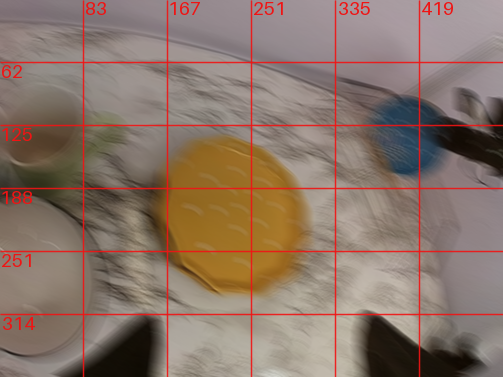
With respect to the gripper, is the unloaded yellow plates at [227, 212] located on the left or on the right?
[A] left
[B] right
[A] left
